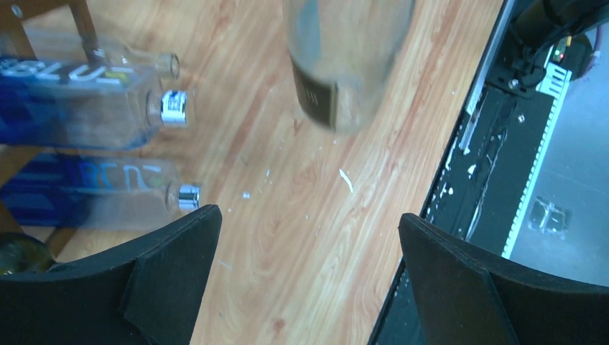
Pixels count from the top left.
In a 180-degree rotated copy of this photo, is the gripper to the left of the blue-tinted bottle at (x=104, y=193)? Yes.
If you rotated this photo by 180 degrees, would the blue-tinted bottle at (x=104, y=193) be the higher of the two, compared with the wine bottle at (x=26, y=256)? No.
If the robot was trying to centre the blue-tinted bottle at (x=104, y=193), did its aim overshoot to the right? Yes.
